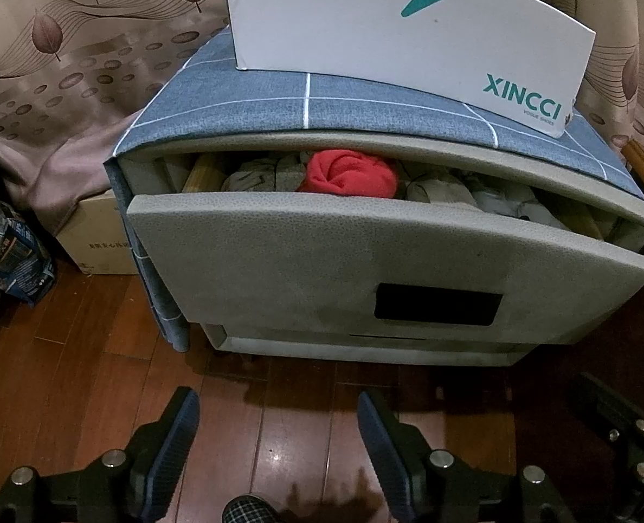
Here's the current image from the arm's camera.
How far away from the viewer does point x=415, y=514 sit?
A. 3.3cm
B. 5.8cm
C. 1.8cm
=> B
How far back from the lens is point x=262, y=230?
A. 10.1cm
B. 39.1cm
C. 19.9cm
=> C
Point x=509, y=252 further away than point x=43, y=457?
A. No
B. Yes
=> A
Depth check: is point x=300, y=272 in front of point x=346, y=178 from the camera's point of view?
A. Yes
B. No
=> B
